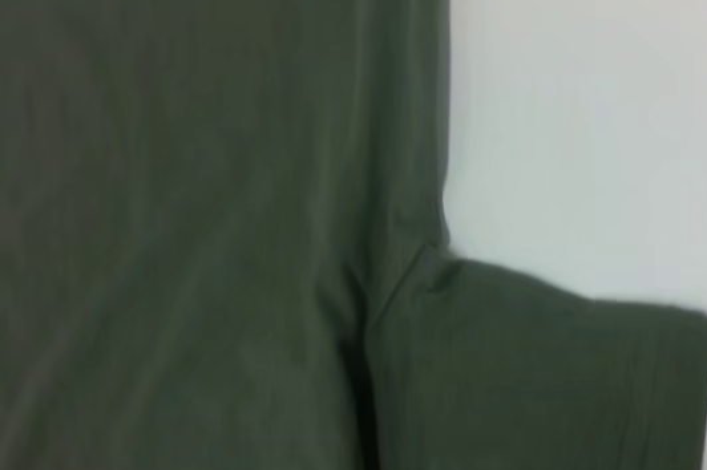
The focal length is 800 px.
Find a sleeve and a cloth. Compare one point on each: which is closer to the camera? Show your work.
Sleeve: pixel (541, 410), depth ~ 23.1 cm
Cloth: pixel (282, 414), depth ~ 26.6 cm
Compare the depths: 23.1 < 26.6
Closer: sleeve
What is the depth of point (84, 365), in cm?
31.4
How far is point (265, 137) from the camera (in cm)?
30.4
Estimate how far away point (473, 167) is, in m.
0.26
